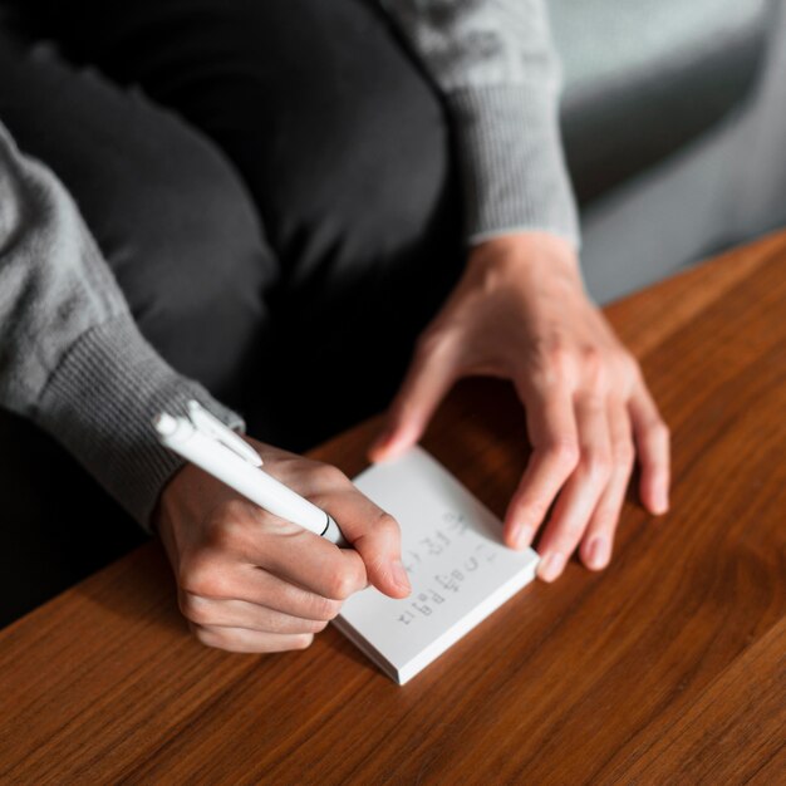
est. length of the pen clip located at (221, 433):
4 cm
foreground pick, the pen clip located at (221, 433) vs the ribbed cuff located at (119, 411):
the pen clip
